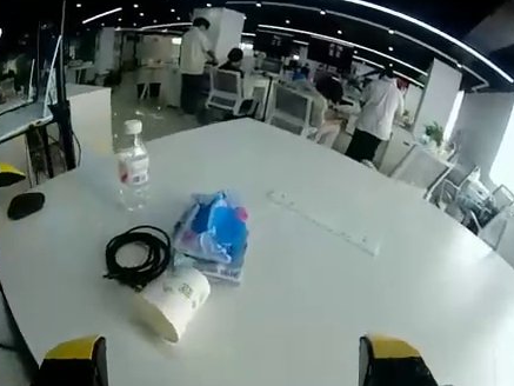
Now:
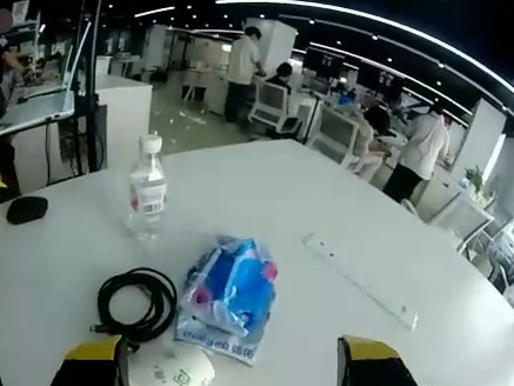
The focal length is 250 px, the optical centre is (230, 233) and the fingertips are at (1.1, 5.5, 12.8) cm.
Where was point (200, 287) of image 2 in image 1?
[187, 231]
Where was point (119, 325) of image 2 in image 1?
[126, 270]
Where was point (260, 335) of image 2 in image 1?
[241, 262]
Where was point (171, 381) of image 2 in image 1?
[177, 292]
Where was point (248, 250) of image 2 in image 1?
[221, 200]
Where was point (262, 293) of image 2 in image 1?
[238, 230]
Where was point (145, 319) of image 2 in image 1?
[146, 262]
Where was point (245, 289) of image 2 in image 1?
[223, 228]
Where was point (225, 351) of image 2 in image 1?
[215, 274]
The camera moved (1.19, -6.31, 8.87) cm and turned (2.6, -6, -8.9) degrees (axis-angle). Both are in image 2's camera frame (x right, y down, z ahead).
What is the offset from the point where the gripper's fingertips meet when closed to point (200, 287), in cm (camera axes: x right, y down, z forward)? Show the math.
In image 1: (187, 231)
Lens distortion: small
Corrected for the turn = (187, 231) rotated by (-2.6, 6, 8.9) degrees = (213, 238)
Parallax in y = 238 - 287 = -49 px
Pixels from centre = 238 - 233 = 5 px
Depth = (focal length * move down - pixels from centre * move ahead) / parallax = (250 * (-6.31) - 5 * 8.87) / (-49) = (-1577.5 - 44.35) / (-49) = -1621.85 / (-49) = 33.1 cm
Right of the camera: about -4.0 cm
Down from the camera: about 7.3 cm
Offset = (right, down, depth) - fingertips = (-4.0, 7.3, 33.1) - (1.1, 5.5, 12.8) = (-5.1, 1.8, 20.3) cm
If I closed now, would that point be between the fingertips? no
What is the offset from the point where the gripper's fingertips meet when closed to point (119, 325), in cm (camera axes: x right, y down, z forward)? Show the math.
In image 1: (126, 270)
Lens distortion: too large to triangulate
Depth: about 26.9 cm
Right of the camera: about -13.5 cm
Down from the camera: about 11.2 cm
Offset = (right, down, depth) - fingertips = (-13.5, 11.2, 26.9) - (1.1, 5.5, 12.8) = (-14.6, 5.7, 14.1) cm
If I closed now, would that point be between the fingertips? no
